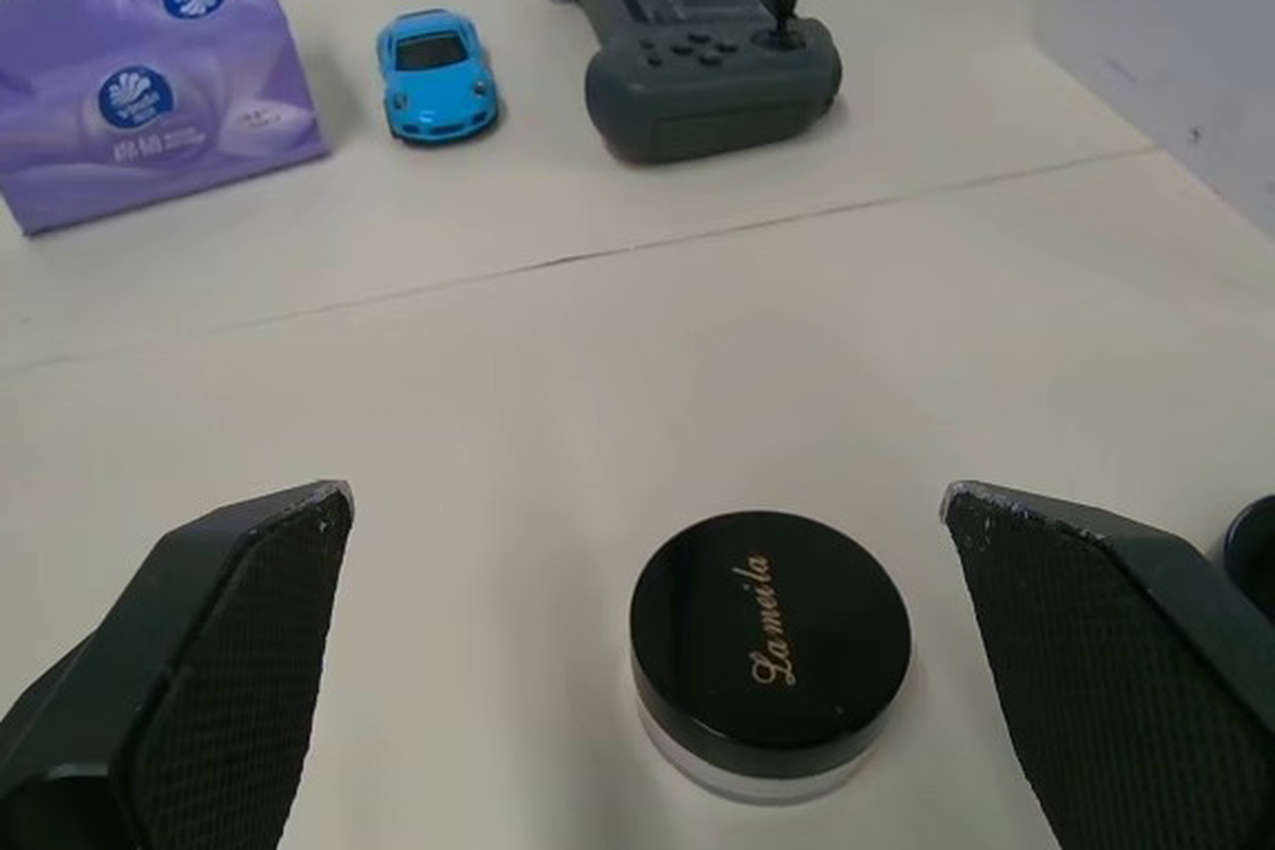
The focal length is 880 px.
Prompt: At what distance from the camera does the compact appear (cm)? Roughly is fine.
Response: 16 centimetres.

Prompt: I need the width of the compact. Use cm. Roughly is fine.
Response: 5 centimetres.

